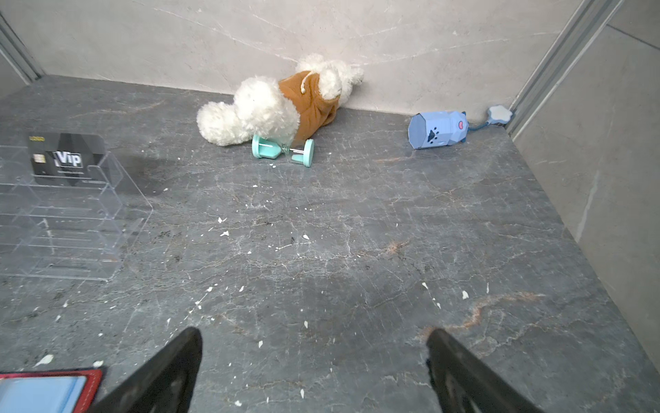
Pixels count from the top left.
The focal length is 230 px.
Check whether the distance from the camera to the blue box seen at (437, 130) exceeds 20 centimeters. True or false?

True

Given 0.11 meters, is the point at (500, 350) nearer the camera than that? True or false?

False

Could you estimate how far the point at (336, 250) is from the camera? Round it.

Approximately 31 centimeters

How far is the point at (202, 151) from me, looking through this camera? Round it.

Approximately 42 centimeters

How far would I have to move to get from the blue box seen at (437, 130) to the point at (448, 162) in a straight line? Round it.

Approximately 6 centimeters

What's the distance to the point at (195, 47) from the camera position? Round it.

Approximately 52 centimeters

